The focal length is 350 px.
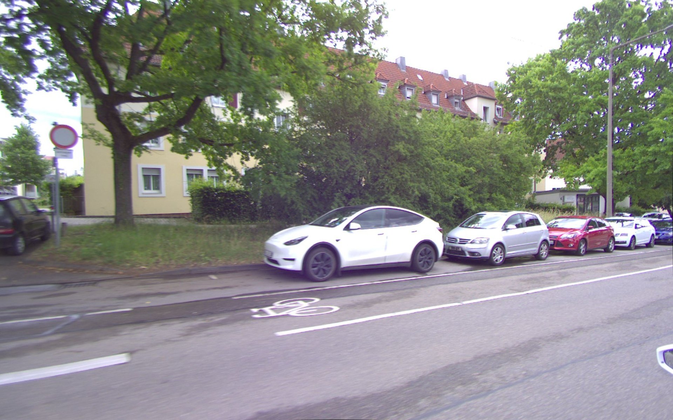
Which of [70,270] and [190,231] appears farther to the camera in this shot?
[190,231]

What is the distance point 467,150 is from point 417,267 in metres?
10.1

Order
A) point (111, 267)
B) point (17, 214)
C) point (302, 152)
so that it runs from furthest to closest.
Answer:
point (302, 152), point (17, 214), point (111, 267)

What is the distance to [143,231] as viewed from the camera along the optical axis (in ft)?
36.1

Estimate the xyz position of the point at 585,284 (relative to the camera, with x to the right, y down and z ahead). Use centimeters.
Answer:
(526, 148, 738)

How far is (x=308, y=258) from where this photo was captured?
7168 mm

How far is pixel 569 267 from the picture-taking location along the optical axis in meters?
9.62

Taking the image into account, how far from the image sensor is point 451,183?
14109mm

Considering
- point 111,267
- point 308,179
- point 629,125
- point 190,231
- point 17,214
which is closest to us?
point 111,267

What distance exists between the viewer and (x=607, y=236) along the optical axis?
14550mm

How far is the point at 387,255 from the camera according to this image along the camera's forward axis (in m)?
8.14

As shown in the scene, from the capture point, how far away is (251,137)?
11298mm

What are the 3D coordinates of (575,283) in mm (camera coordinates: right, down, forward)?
(5140, 1484, 7518)

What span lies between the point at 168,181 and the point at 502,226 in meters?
19.6

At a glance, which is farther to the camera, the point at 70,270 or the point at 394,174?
the point at 394,174

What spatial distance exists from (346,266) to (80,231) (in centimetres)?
914

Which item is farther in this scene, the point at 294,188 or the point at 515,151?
the point at 515,151

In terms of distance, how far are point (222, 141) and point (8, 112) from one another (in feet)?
29.6

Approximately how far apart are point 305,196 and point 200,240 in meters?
3.79

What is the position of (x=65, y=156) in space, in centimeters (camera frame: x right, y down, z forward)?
(-684, -133, 862)

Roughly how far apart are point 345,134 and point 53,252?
8.89 metres

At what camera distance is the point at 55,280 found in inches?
263

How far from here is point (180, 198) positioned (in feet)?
73.1
